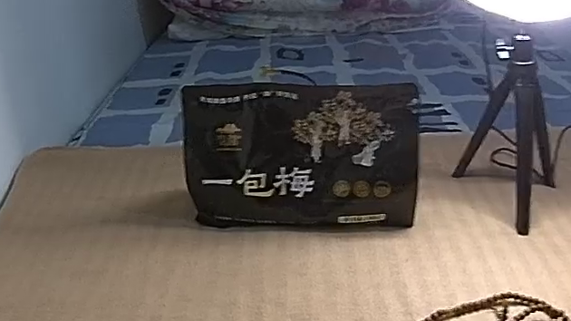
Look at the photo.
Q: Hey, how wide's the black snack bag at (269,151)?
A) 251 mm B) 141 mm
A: B
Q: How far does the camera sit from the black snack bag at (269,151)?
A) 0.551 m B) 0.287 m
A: A
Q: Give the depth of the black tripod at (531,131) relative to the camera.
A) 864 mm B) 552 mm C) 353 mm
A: B
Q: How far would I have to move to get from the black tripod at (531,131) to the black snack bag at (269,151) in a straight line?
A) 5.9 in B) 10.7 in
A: B
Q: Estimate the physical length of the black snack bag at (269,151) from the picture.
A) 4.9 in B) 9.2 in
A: B
